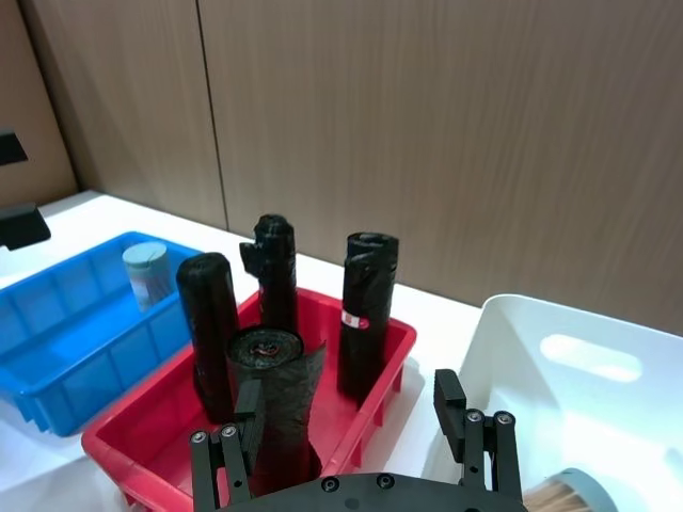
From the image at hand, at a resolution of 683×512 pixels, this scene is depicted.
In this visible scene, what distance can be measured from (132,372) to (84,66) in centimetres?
57.8

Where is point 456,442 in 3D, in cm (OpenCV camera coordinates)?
(3.7, 5.9, 13.4)

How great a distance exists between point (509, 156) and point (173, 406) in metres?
0.42

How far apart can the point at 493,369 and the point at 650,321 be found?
199 millimetres

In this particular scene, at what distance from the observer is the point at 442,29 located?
1.408 feet

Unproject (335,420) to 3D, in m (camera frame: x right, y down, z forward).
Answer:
(-0.004, 0.154, 0.393)

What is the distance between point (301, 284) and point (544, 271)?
31.5 cm

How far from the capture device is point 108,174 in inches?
32.39

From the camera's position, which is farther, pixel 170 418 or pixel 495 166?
pixel 495 166

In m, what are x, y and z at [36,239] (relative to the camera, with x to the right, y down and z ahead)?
(-0.143, -0.008, 0.197)

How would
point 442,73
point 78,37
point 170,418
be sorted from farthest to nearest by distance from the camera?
point 78,37, point 442,73, point 170,418

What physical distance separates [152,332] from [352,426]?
0.24m

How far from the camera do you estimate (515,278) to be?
51.4 cm

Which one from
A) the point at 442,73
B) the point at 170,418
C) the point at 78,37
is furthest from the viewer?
the point at 78,37

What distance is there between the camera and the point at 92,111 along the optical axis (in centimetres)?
75.8

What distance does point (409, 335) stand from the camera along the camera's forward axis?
0.40 meters

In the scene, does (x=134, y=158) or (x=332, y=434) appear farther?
(x=134, y=158)

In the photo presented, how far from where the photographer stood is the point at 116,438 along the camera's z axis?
0.32m

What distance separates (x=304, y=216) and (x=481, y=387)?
350 mm

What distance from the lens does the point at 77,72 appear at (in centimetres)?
72.8

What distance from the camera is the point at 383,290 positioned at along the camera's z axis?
36.6cm

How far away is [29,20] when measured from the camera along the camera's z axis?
28.42 inches

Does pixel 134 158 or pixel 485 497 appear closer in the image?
pixel 485 497
